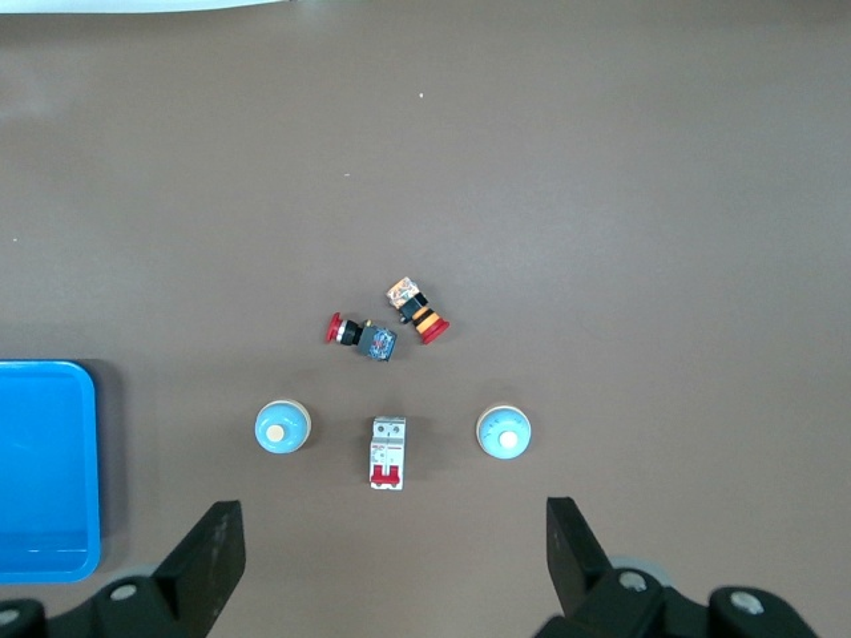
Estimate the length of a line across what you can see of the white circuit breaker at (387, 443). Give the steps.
Physical size ≈ 7.8 cm
Opposite edges: (385, 488), (389, 416)
Apparent size = sqrt((389 - 385)^2 + (488 - 416)^2) = 72 px
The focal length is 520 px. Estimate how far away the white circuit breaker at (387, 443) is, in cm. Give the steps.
Distance = focal length * physical size / apparent size = 520 * 7.8 / 72 = 56.3 cm
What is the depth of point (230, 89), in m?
0.60
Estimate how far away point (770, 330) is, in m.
0.62
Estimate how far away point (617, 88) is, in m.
0.60
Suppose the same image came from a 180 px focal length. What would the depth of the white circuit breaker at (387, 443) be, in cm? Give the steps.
Distance = focal length * physical size / apparent size = 180 * 7.8 / 72 = 19.5 cm
